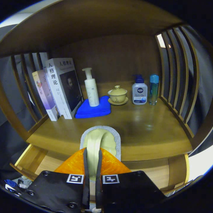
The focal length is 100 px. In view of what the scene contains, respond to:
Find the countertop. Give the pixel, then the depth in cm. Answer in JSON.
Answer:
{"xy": [146, 130], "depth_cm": 25.8}

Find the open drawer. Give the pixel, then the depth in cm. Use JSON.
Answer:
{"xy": [33, 158], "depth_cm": 23.7}

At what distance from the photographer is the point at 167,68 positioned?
317 millimetres

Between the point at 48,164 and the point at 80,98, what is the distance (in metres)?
0.370

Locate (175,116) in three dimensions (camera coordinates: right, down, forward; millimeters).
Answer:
(249, 36, 283)

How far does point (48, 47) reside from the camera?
0.999 ft

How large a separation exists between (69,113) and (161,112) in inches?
13.72

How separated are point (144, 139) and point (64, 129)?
254 millimetres

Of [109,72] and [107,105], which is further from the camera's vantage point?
[109,72]

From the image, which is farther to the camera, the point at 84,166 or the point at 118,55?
the point at 118,55

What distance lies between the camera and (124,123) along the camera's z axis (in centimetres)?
30.3

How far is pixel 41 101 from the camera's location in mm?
349

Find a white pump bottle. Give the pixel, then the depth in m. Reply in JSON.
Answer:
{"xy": [91, 88], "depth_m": 0.369}

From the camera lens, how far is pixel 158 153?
0.175 meters

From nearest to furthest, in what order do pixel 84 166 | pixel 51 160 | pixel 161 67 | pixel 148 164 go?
pixel 84 166 < pixel 148 164 < pixel 51 160 < pixel 161 67

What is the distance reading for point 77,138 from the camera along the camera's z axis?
0.257 metres

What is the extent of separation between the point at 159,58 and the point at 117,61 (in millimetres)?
197

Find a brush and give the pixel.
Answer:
(100,141)

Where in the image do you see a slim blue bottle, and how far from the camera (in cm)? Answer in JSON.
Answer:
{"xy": [153, 88], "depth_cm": 34.9}

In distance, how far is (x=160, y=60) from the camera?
32.8 cm

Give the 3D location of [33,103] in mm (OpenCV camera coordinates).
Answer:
(-293, -20, 315)

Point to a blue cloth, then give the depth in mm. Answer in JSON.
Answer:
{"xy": [94, 110], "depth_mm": 358}

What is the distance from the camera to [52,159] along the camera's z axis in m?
0.296
